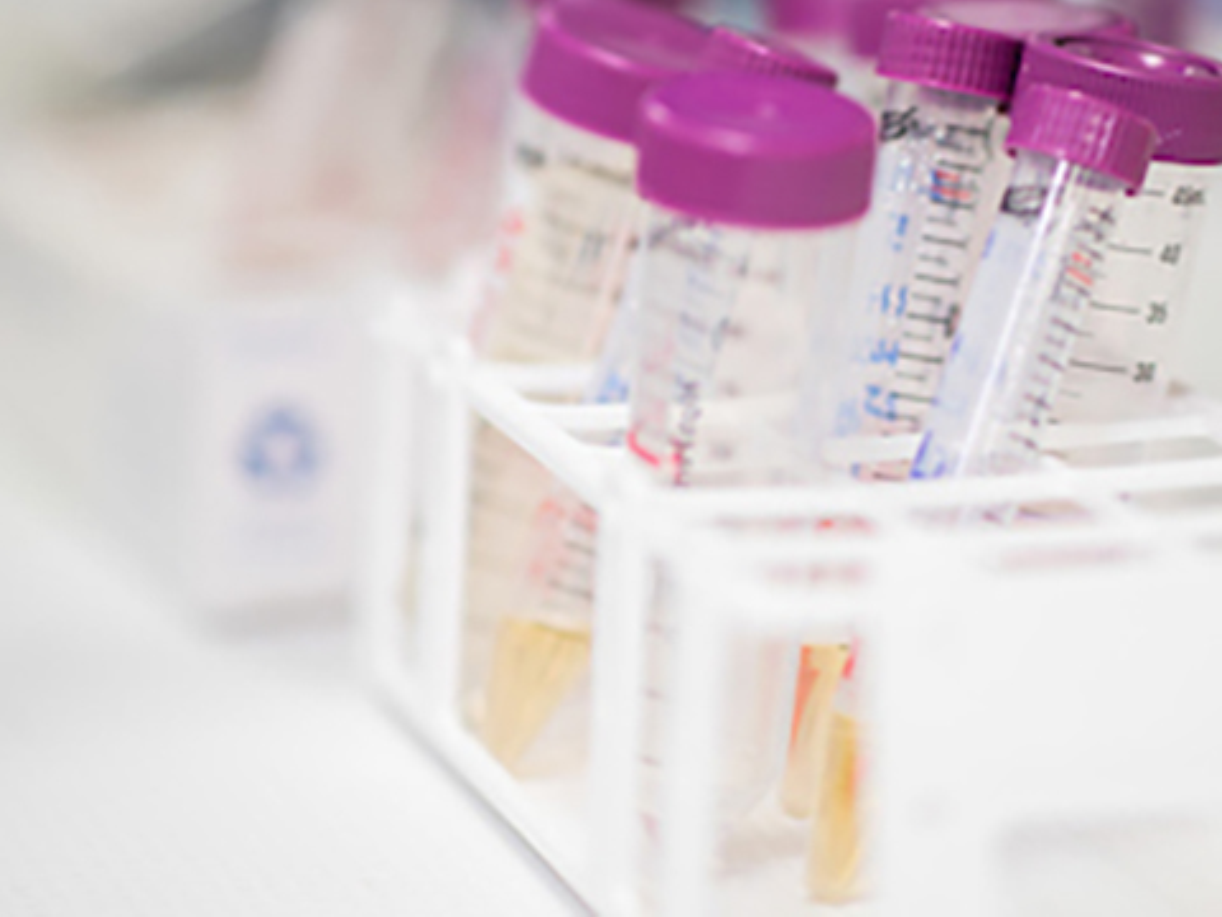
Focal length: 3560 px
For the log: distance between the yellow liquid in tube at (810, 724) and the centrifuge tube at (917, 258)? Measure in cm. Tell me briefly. Estimated: 6.4 centimetres.
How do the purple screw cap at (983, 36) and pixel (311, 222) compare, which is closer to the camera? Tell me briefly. I'd say the purple screw cap at (983, 36).
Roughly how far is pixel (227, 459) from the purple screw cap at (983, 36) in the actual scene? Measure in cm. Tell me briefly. That's roughly 17.6 centimetres.
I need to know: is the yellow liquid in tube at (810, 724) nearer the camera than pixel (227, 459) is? Yes.
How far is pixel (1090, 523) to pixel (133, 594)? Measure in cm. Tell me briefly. Estimated: 21.9 centimetres.
